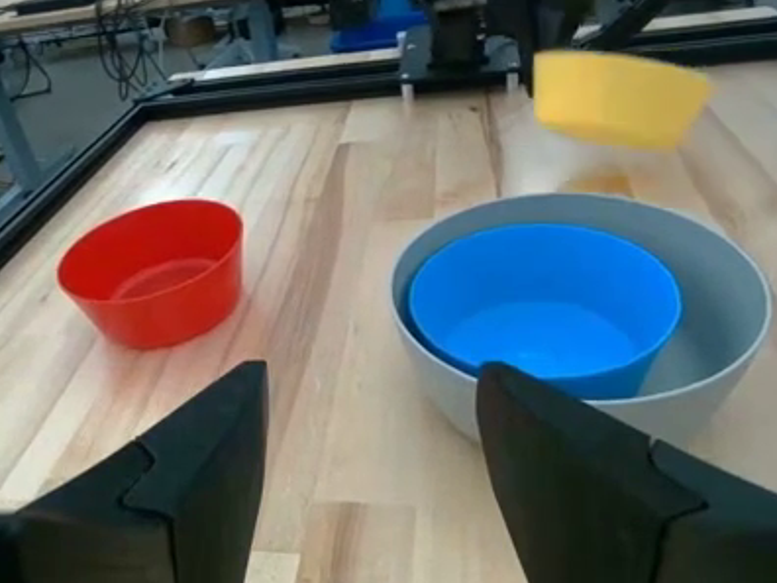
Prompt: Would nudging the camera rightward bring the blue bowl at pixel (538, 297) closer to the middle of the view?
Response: Yes.

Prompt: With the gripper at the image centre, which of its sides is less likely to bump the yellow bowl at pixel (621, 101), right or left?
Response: Left.

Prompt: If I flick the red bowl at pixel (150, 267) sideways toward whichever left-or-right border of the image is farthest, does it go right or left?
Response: Right.

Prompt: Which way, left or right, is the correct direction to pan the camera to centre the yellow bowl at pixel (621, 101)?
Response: Right.

